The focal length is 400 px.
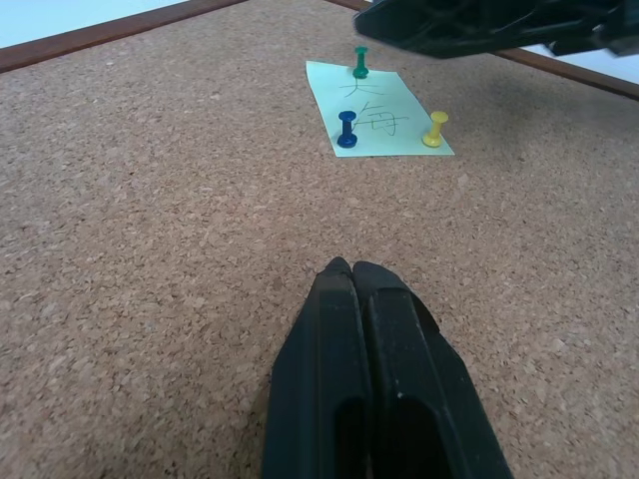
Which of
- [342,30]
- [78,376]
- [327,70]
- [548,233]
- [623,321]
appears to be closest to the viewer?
[78,376]

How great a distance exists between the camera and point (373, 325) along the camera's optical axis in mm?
69

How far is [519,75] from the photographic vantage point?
0.754 feet

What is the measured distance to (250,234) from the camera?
0.121 meters

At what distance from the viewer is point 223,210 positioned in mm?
127

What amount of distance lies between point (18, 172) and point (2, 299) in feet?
0.175

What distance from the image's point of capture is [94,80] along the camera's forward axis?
0.175 metres

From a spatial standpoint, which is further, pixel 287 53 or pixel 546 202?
pixel 287 53

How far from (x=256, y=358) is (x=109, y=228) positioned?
2.44 inches

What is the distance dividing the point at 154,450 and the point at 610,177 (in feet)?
0.630

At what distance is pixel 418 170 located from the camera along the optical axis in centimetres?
15.3

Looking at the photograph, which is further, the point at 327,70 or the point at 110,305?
the point at 327,70

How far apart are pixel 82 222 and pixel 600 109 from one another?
251mm

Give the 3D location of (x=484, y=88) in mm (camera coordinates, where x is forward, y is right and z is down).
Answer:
(212, 89, -83)

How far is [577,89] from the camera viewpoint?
0.226 meters

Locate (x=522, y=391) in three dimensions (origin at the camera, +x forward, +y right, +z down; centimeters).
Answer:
(9.5, 5.0, 3.7)

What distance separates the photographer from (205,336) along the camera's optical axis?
0.097m

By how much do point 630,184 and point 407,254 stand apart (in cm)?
11.4

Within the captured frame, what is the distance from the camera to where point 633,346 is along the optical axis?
10.7cm

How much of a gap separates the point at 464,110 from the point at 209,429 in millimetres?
177

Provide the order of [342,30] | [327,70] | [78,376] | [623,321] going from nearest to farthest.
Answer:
[78,376] < [623,321] < [327,70] < [342,30]

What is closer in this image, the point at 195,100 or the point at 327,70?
the point at 195,100

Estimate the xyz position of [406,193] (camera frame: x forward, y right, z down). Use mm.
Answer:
(143, 32, -17)
